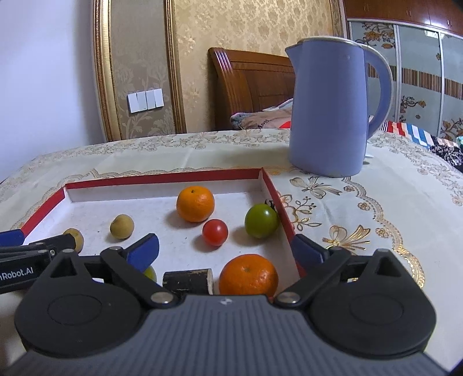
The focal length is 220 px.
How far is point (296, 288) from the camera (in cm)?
6.1
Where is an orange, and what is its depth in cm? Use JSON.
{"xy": [248, 274], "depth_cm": 13.8}
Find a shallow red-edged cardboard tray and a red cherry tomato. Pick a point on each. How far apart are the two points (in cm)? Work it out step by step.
Shallow red-edged cardboard tray: pixel (89, 205), depth ~ 28.3 cm
Red cherry tomato: pixel (214, 230), depth ~ 19.9 cm
Offset in the image plane ~ 19.9 cm
Depth offset = 28.3 - 19.9 = 8.4 cm
Total distance = sqrt(offset in the image plane**2 + depth offset**2) = sqrt(19.9**2 + 8.4**2) = 21.6 cm
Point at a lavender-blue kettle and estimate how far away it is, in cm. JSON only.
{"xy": [332, 128], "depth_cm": 30.3}
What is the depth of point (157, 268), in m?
0.18
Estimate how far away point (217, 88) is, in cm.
119.9
